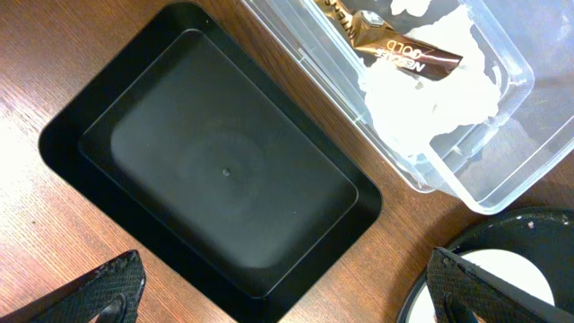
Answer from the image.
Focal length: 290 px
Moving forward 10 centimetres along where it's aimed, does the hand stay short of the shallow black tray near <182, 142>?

yes

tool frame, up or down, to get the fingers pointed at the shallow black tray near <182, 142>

down

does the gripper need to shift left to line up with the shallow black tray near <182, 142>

yes

